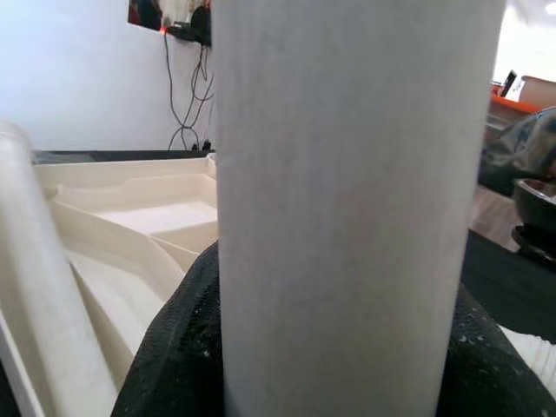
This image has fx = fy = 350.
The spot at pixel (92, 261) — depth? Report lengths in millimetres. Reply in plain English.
The spot at pixel (92, 261) appears at a camera distance of 279 millimetres.
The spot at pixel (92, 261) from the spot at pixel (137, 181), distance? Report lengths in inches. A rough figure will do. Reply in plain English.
The spot at pixel (92, 261) and the spot at pixel (137, 181) are 6 inches apart.
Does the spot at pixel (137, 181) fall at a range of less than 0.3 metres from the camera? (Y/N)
N
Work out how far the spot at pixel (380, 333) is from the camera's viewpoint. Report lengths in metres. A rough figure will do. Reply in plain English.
Measured from the camera, the spot at pixel (380, 333) is 0.06 metres away.
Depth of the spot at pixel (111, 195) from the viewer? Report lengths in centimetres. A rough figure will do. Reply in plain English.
From where the picture was taken, the spot at pixel (111, 195) is about 37 centimetres away.
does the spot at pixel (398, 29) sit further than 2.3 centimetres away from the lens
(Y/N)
Y
